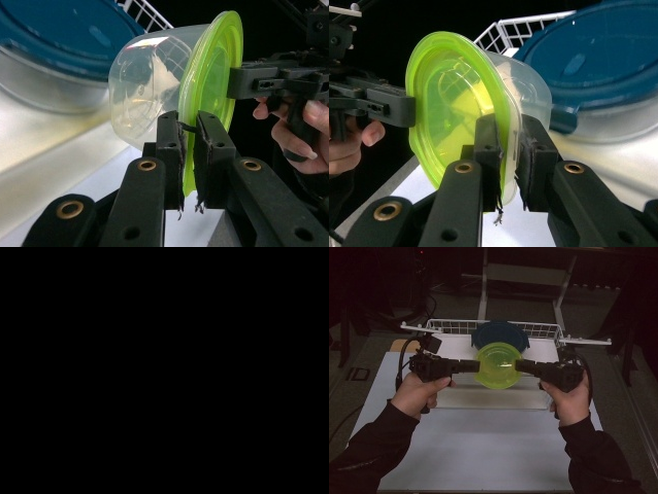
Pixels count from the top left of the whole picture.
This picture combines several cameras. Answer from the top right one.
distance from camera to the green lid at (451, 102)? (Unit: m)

Depth: 0.130 m.

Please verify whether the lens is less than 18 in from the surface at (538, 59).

yes

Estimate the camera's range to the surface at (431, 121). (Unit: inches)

Looks like 5.9 in.

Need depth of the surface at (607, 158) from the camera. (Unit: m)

The depth is 0.190 m.

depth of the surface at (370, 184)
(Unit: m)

Around 1.346 m.

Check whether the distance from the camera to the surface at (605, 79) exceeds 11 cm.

yes

